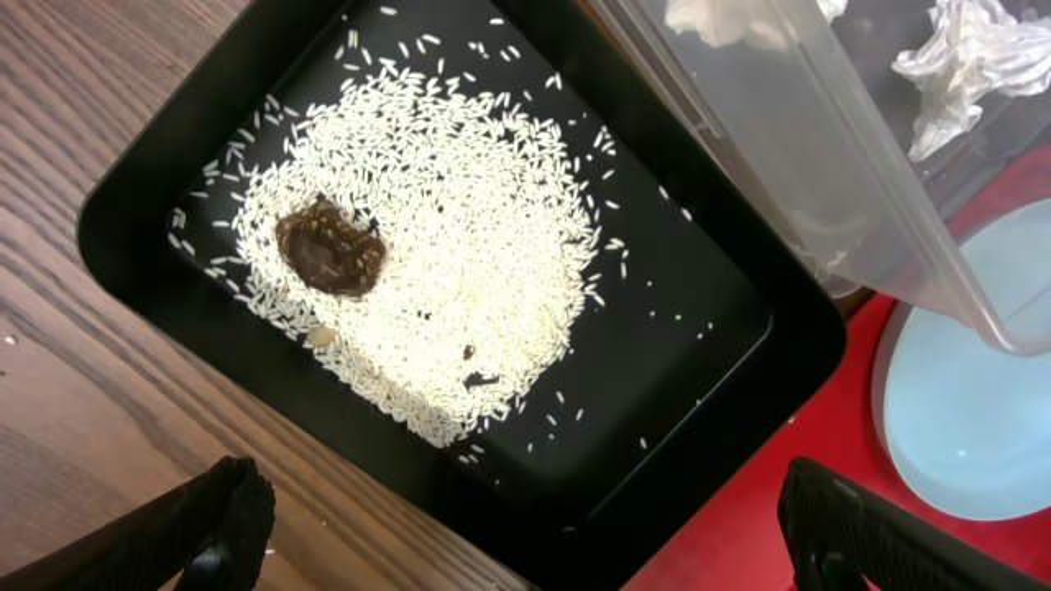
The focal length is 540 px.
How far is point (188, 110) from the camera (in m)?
0.175
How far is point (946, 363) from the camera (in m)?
0.299
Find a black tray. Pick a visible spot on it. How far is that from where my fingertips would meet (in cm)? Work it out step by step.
Where the fingertips would meet: at (521, 486), depth ≈ 9.5 cm
Black tray: at (593, 498), depth ≈ 28.5 cm
Ahead = object depth - fingertip depth = 28.5 - 9.5 = 19.0 cm
Right of the fingertips ≈ 3.6 cm
Down from the fingertips ≈ 7.4 cm
Distance = sqrt(ahead^2 + right^2 + down^2) = sqrt(19.0^2 + 3.6^2 + 7.4^2) = 20.7 cm
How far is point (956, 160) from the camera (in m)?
0.260
